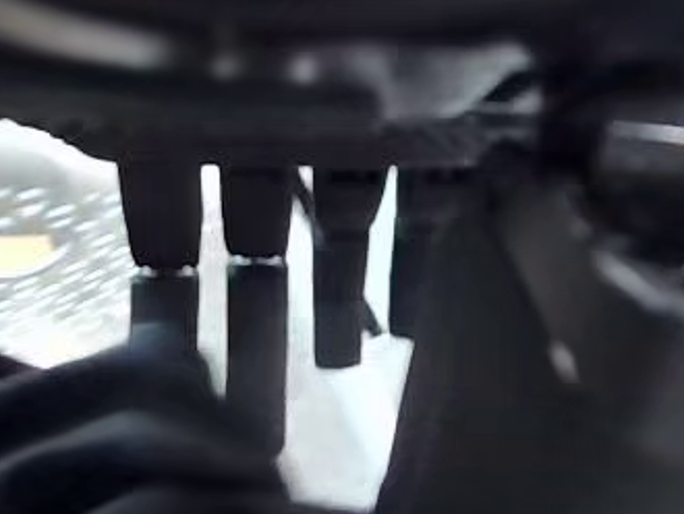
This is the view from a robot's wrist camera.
From where the picture was taken, the spot at (568,438) is about 50 mm away.
From where the picture was taken, the spot at (425,353) is about 63 mm away.
Measured point to point, the spot at (670,512) and the spot at (450,30) are 40 mm apart.
